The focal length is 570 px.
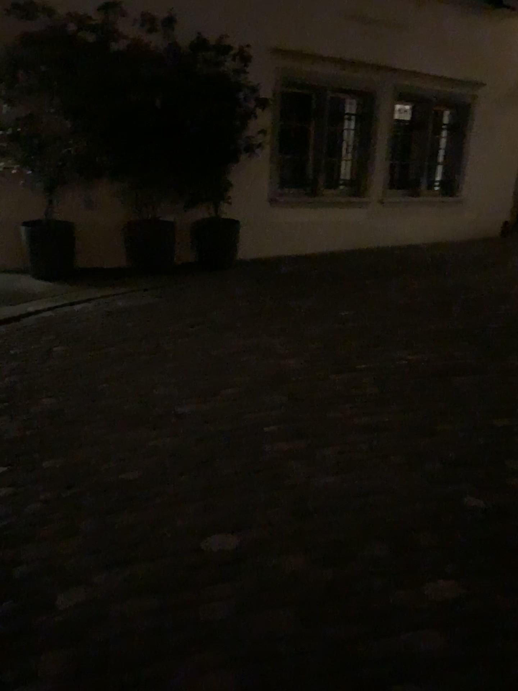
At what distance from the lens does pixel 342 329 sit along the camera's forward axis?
4.48 meters

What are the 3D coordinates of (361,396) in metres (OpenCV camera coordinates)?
(0.59, 0.33, 3.26)

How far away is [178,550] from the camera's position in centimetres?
202

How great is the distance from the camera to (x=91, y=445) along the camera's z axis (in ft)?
8.93

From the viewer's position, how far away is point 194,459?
2.62m

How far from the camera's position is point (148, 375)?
3551 mm

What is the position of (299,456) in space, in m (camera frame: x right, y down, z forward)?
(0.19, 0.55, 2.65)

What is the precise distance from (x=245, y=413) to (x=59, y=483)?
40.7 inches

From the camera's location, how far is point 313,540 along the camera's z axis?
2.08 metres

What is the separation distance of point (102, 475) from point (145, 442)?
317 millimetres

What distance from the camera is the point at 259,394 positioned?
330cm

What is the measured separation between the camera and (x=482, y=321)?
4.70 m

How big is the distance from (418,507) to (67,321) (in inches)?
133

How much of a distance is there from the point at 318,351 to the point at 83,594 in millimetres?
2490

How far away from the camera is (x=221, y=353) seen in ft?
12.9

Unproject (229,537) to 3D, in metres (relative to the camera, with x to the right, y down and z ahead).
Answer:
(-0.10, 0.73, 2.09)

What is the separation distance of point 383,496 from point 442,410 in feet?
3.08
